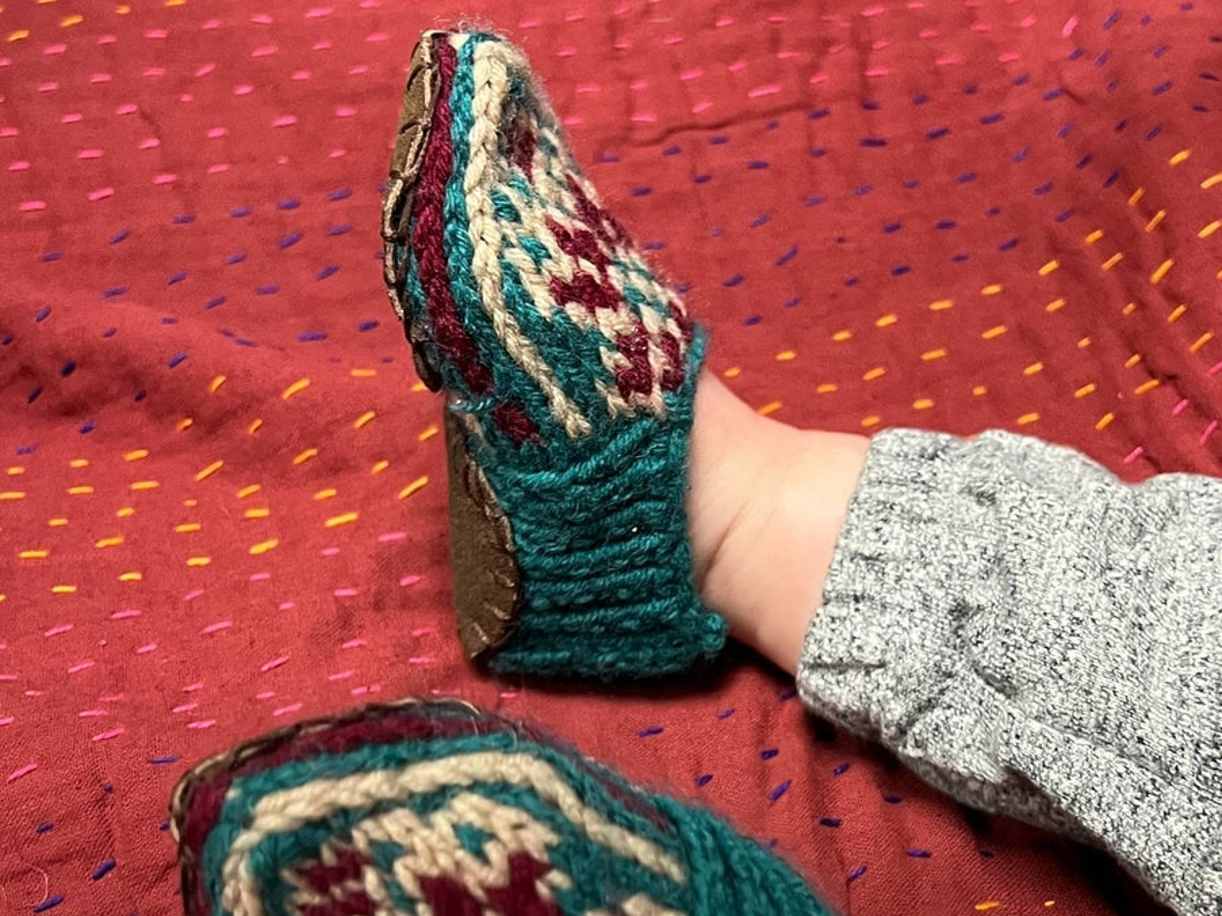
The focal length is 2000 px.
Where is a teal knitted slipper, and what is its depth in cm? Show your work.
Position in the image: (544, 378)
Edges: (456, 31), (619, 671)
Size in pixels = √((619 - 456)² + (671 - 31)²) = 660 px
Physical size ≈ 10.0 cm
Distance from the camera = focal length × physical size / size in pixels = 2000 × 10.0 / 660 = 30.3 cm
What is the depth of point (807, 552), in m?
0.308
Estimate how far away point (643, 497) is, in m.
0.305
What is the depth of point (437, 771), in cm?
25.3
